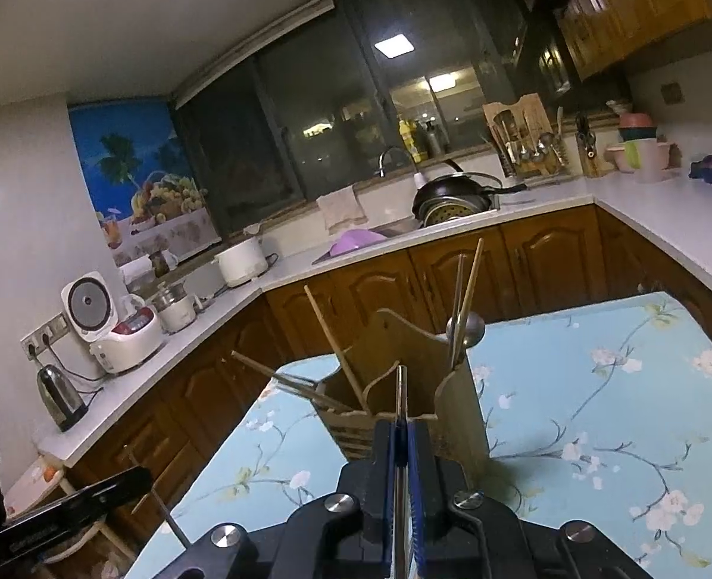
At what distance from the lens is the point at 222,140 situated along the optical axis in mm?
2221

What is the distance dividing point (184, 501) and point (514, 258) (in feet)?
3.988

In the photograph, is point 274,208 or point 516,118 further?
point 274,208

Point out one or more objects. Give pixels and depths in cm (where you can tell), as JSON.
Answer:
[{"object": "holder", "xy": [419, 403], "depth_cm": 35.2}, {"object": "thin metal utensil", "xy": [401, 552]}]

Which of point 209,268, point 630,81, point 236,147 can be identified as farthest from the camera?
point 236,147

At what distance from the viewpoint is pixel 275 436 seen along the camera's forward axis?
1.778 feet

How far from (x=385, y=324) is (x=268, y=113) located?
213.3 centimetres

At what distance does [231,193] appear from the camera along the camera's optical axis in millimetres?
2334

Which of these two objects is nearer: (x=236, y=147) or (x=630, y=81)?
(x=630, y=81)

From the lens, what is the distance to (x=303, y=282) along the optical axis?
61.32 inches

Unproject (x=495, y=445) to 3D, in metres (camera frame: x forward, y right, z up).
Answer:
(0.353, 0.150, -0.169)

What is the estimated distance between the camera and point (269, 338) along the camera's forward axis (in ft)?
5.351

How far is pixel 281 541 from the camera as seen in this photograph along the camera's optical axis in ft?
0.190

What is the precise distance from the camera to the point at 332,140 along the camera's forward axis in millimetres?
2005

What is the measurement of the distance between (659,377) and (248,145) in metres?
2.386

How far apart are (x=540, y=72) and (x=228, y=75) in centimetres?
187.4

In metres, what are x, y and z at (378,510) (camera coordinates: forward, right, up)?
(0.068, 0.004, -0.047)

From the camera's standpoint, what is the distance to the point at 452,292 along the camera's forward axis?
1.354 metres
